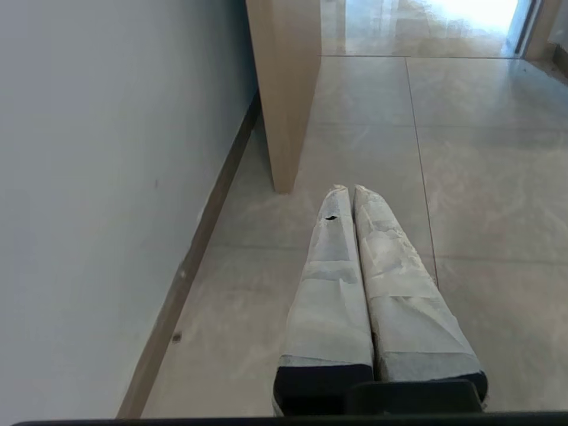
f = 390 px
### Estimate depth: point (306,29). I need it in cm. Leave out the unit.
132.5

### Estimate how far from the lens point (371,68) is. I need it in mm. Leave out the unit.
1759

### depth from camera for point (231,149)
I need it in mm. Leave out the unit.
1270

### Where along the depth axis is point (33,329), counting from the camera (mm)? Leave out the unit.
515

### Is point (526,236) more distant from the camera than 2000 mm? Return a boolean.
false

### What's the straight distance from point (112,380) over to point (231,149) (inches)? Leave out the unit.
30.5

